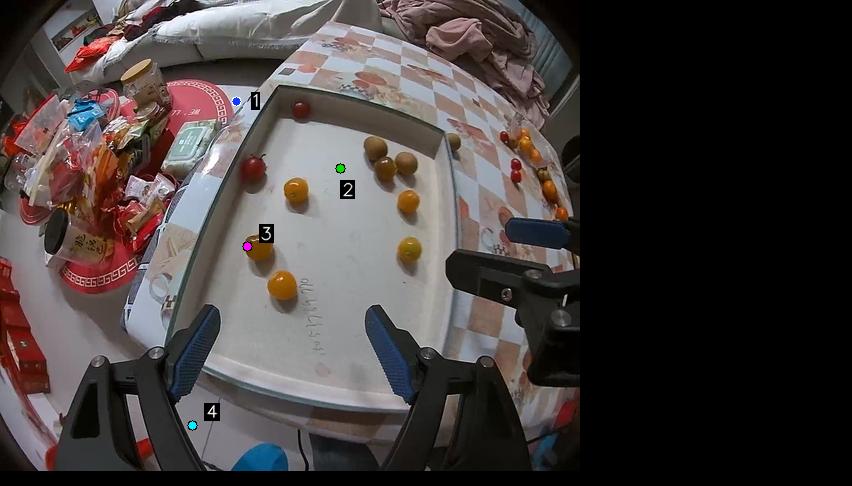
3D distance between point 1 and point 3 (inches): 46
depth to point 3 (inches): 7
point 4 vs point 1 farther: point 1
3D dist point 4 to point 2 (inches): 38
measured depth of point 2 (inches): 8
